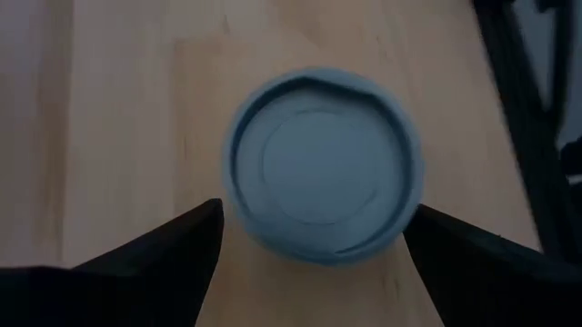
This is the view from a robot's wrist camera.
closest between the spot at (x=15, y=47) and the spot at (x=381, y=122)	the spot at (x=381, y=122)
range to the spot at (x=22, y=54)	0.131 metres
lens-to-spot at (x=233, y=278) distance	0.115 metres
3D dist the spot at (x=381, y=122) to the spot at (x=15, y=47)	0.162 metres
